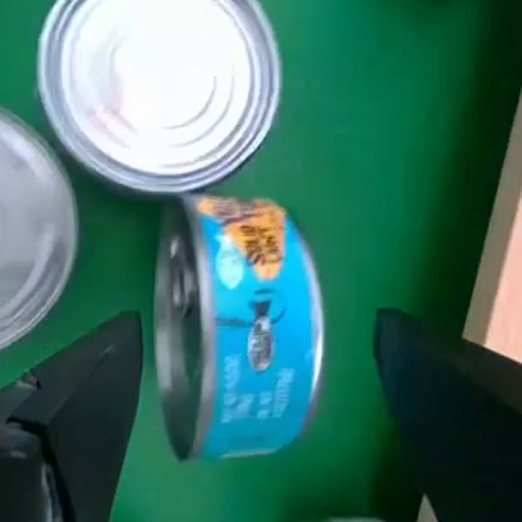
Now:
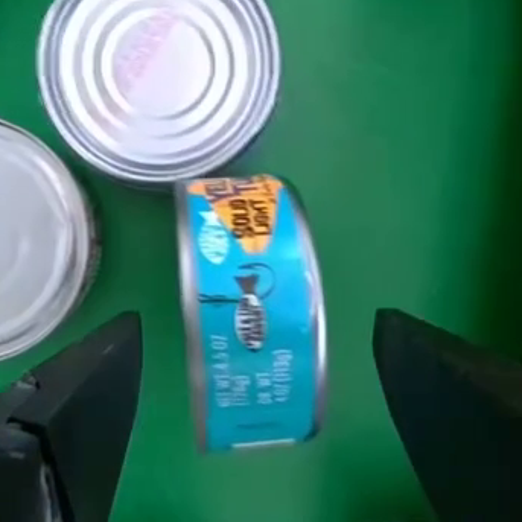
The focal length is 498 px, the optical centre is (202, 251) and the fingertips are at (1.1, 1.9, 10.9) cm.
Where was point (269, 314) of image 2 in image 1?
[277, 339]
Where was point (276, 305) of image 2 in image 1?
[284, 330]
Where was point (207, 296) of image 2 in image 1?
[224, 319]
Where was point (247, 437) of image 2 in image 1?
[239, 448]
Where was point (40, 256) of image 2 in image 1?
[20, 255]
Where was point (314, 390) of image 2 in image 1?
[306, 409]
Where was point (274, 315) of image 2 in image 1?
[282, 340]
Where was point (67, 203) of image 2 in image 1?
[55, 202]
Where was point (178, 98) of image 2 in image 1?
[179, 111]
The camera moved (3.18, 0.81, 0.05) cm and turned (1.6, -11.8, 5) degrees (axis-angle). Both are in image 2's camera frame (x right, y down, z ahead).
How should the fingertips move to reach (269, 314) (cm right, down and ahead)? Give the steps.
Same point in image 1: (277, 339)
Lens distortion: small
Corrected for the turn = (277, 339) rotated by (-1.6, 11.8, -5) degrees = (396, 347)
Shift in x = 396 - 269 = 127 px
Pixels from centre = 396 - 202 = 194 px
Depth = (focal length * move right - pixels from centre * move ahead) / shift = (498 * 3.18 - 194 * 0.05) / 127 = (1583.64 - 9.7) / 127 = 1573.94 / 127 = 12.4 cm
Right of the camera = (x - centre x) * depth / focal length = (269 - 202) * 12.4 / 498 = 1.7 cm
Down from the camera = (y - centre y) * depth / focal length = (314 - 251) * 12.4 / 498 = 1.6 cm
Offset = (right, down, depth) - fingertips = (1.7, 1.6, 12.4) - (1.1, 1.9, 10.9) = (0.6, -0.3, 1.5) cm
Between the fingers? maybe
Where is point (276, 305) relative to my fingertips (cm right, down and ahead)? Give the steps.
Same point in image 1: (284, 330)
Lens distortion: small
Corrected for the turn = (284, 330) rotated by (-1.6, 11.8, -5) degrees = (403, 337)
Shift in x = 403 - 276 = 127 px
Pixels from centre = 403 - 202 = 201 px
Depth = (focal length * move right - pixels from centre * move ahead) / shift = (498 * 3.18 - 201 * 0.05) / 127 = (1583.64 - 10.05) / 127 = 1573.59 / 127 = 12.4 cm
Right of the camera = (x - centre x) * depth / focal length = (276 - 202) * 12.4 / 498 = 1.8 cm
Down from the camera = (y - centre y) * depth / focal length = (305 - 251) * 12.4 / 498 = 1.3 cm
Offset = (right, down, depth) - fingertips = (1.8, 1.3, 12.4) - (1.1, 1.9, 10.9) = (0.7, -0.6, 1.5) cm
Between the fingers? no
